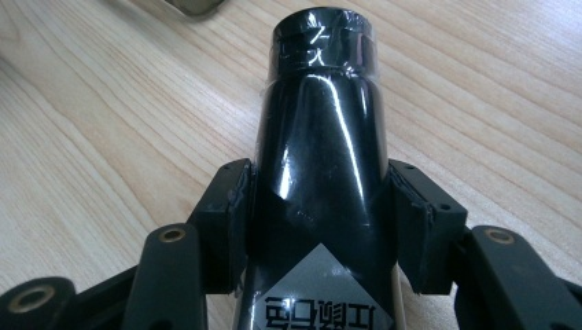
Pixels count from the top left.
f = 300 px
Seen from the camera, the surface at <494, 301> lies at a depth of 52 mm.
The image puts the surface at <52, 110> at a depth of 144 mm.
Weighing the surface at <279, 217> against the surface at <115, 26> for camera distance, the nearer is the surface at <279, 217>.
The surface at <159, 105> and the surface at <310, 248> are 104 mm apart.
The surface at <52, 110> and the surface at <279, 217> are 137 mm apart.
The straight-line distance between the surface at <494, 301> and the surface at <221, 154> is 102 mm.
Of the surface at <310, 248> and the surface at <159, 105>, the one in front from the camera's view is the surface at <310, 248>.
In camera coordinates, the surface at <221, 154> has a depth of 126 mm.
